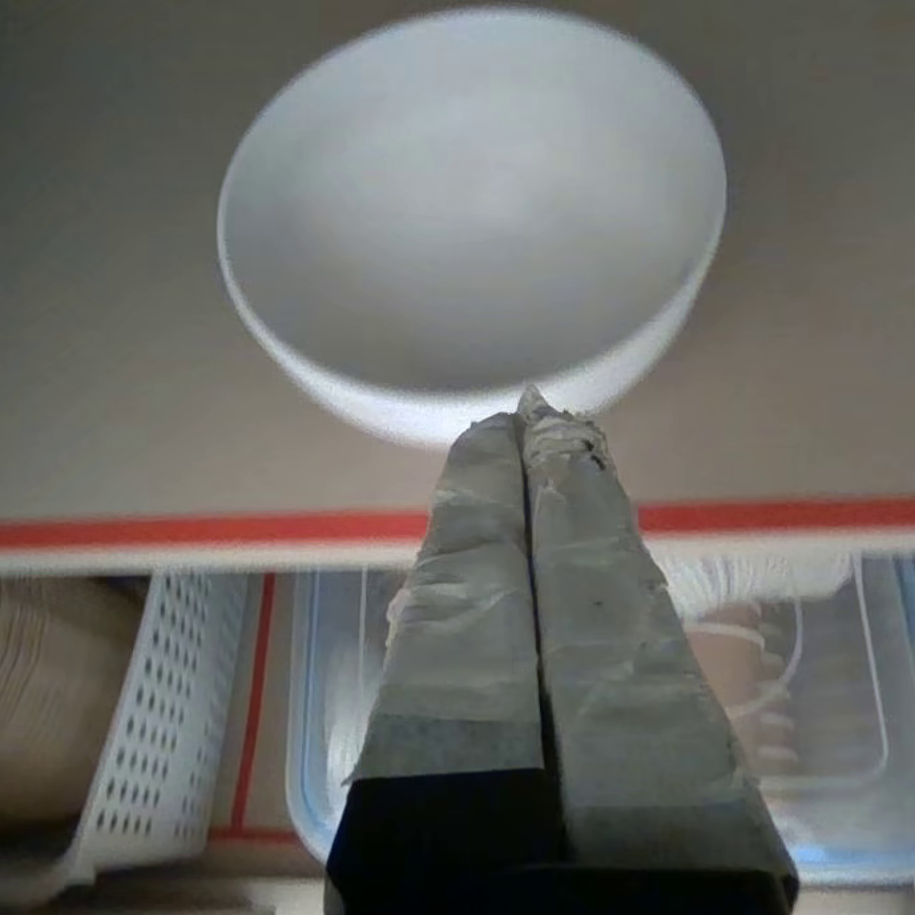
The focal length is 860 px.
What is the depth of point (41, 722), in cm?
42.4
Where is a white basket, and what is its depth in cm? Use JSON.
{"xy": [142, 826], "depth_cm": 49.2}
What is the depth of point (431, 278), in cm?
25.0
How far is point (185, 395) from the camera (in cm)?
26.1
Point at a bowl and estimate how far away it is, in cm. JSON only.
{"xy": [474, 204], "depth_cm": 25.9}
